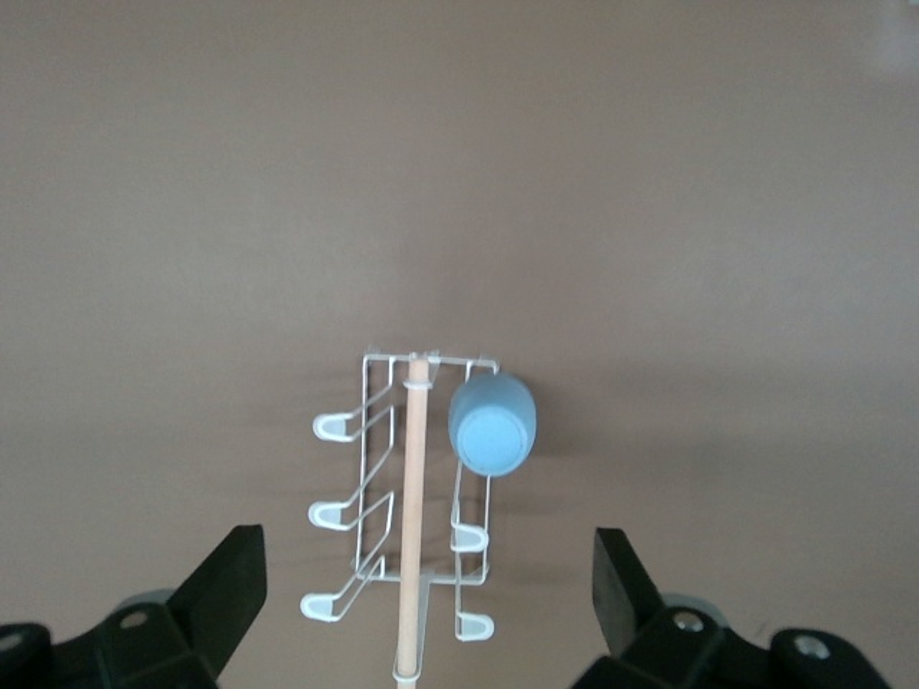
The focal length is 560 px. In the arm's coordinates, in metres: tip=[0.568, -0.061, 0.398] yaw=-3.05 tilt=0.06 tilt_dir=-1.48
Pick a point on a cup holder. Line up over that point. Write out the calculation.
Cup holder: pixel (417, 546)
Going straight down, the gripper lands at: (451, 424)
Offset right in the image ~ -0.026 m
Offset up in the image ~ -0.084 m
Image right, in the arm's axes = (cos(yaw), sin(yaw)) = (cos(-3.05), sin(-3.05)) = (-0.996, -0.091)
Image up, in the arm's axes = (-sin(yaw), cos(yaw)) = (0.091, -0.996)
Move = offset right * image right + offset up * image up = -0.026 * (-0.996, -0.091) + (-0.084) * (0.091, -0.996) = (0.018, 0.086) m
Goal = tip + move = (0.568, -0.061) + (0.018, 0.086) = (0.586, 0.025) m
Length of the move = sqrt(0.018**2 + 0.086**2) = 0.088 m
Already lined up (within 0.02 m)? 0.088 >= 0.02, so no
